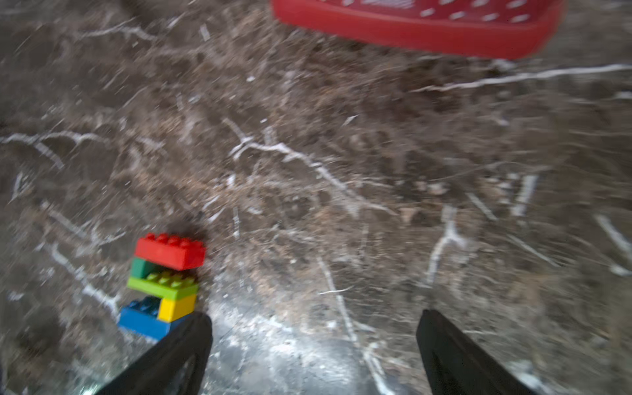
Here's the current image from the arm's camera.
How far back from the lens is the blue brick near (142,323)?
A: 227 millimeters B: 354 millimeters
A: 227 millimeters
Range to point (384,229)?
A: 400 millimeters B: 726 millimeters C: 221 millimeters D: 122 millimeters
C: 221 millimeters
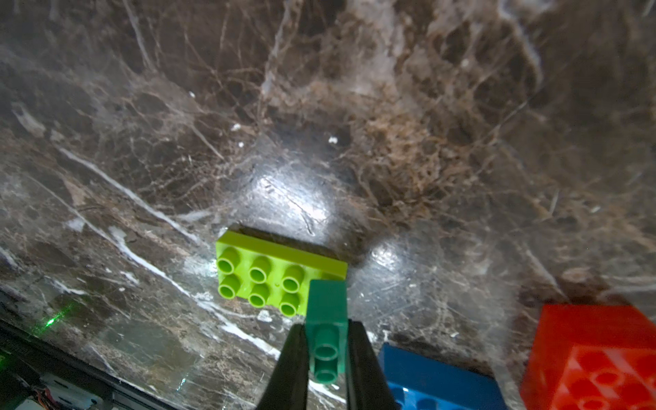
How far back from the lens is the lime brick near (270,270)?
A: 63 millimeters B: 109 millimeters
B: 109 millimeters
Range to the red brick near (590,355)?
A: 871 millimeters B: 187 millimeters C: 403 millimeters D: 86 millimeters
D: 86 millimeters
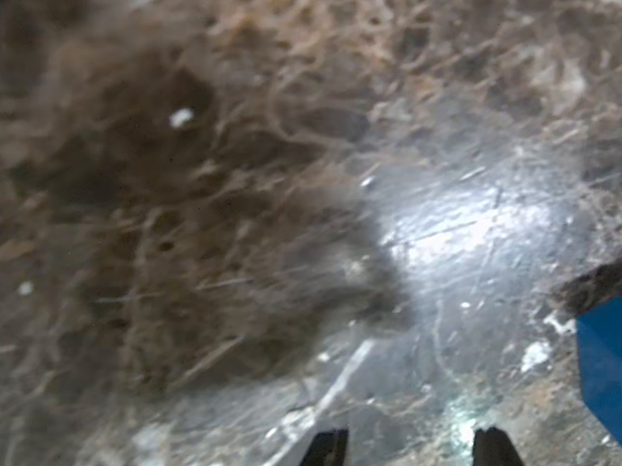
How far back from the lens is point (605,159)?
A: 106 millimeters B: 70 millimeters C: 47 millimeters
A: 106 millimeters
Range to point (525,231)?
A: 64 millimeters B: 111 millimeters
B: 111 millimeters
